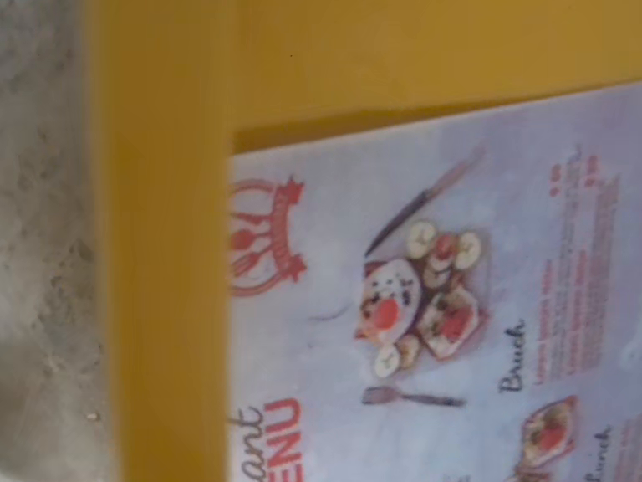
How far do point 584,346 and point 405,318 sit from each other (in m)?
0.056

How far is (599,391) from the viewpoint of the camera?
17.8 centimetres

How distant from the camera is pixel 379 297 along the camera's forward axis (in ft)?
0.446

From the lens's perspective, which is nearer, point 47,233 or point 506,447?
point 47,233

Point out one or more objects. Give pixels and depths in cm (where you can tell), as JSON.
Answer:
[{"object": "lavender SPECIAL MENU sheet", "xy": [562, 358], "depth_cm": 16.8}, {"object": "yellow tray", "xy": [160, 273]}]

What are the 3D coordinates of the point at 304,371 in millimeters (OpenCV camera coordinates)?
(-4, 28, 129)

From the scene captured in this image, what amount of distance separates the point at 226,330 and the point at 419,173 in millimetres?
51

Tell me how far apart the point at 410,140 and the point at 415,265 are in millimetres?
25

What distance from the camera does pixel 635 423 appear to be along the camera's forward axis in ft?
0.617

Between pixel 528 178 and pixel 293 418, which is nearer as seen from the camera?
pixel 293 418

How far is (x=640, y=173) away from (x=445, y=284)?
5.5 centimetres

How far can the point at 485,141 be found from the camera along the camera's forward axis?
14.3 cm

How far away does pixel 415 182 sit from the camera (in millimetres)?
136

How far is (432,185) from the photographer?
0.454ft

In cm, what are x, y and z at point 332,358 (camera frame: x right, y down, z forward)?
(0.2, 2.5, 13.2)

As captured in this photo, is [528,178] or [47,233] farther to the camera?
[528,178]

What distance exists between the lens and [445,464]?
0.155m

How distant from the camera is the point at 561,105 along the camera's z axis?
0.497 feet
